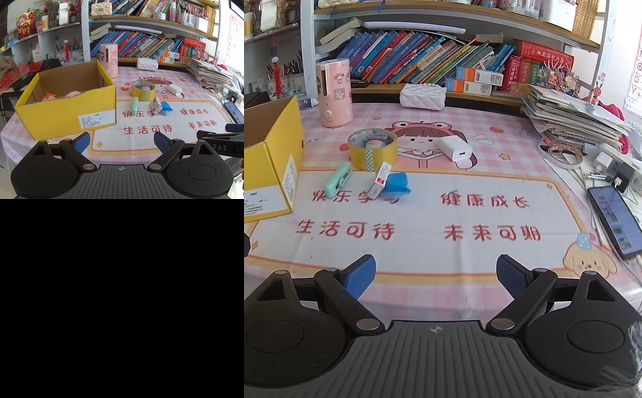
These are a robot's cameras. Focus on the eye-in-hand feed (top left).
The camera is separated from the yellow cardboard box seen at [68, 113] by 23 cm.
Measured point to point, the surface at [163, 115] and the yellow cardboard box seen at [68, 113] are 27 cm apart.
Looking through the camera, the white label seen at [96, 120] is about 27 cm away.
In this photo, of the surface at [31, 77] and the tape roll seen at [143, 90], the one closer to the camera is the tape roll seen at [143, 90].
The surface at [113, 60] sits 48 cm from the camera.
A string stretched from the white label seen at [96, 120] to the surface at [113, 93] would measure 8 cm.
